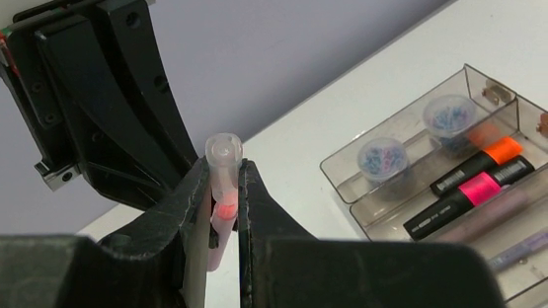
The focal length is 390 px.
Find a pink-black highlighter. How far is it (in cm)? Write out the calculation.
Position in the image: (469, 193)
Edges: (407, 231), (528, 161)
Apparent size = √((528 − 407)² + (231 − 161)²) = 140 px
Actual size ≈ 15.3 cm
Depth = focal length × actual size ÷ apparent size = 390 × 15.3 ÷ 140 = 42.6 cm
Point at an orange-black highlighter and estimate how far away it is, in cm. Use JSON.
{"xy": [479, 162], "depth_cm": 44.6}
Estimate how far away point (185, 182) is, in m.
0.117
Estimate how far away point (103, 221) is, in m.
0.733
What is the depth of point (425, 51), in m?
0.619
